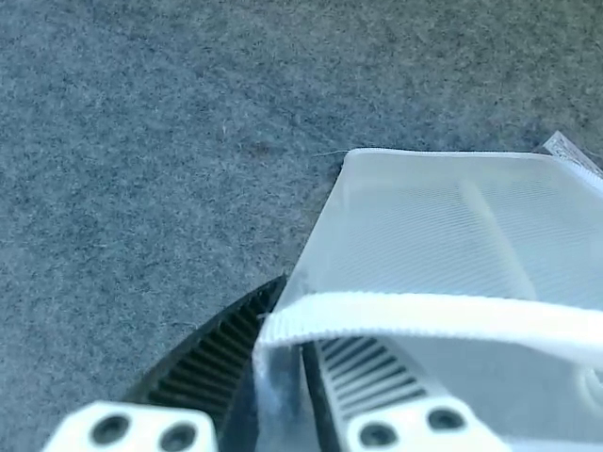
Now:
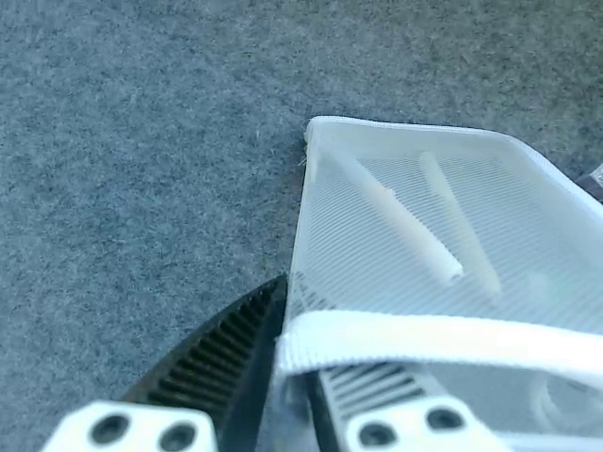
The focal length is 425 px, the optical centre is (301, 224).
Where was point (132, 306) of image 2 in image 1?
[120, 307]
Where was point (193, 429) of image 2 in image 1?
on the gripper
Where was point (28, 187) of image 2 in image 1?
[5, 200]
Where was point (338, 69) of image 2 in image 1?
[298, 58]
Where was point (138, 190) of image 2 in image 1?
[113, 194]
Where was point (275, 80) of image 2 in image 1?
[237, 74]
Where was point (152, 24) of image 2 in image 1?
[108, 26]
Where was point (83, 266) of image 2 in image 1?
[68, 273]
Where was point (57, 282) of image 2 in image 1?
[44, 290]
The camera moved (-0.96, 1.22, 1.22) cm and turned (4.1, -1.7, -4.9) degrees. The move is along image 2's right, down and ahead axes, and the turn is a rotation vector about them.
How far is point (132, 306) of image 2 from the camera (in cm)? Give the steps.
Match in image 1: (120, 307)
Lens distortion: small
Without the rotation = (120, 307) rotated by (-4.1, 1.7, 4.9) degrees = (124, 322)
Parallax in y = 322 − 306 = 16 px
Pixels from centre = 322 − 224 = 98 px
Depth = (focal length × move down − pixels from centre × move ahead) ÷ parallax = (425 × 1.22 − 98 × 1.22) ÷ 16 = (518.5 − 119.56) ÷ 16 = 398.94 ÷ 16 = 24.9 cm
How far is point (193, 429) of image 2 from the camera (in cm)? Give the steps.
Match in image 1: it moves with the camera, so can't triangulate
Depth ≈ 7.3 cm
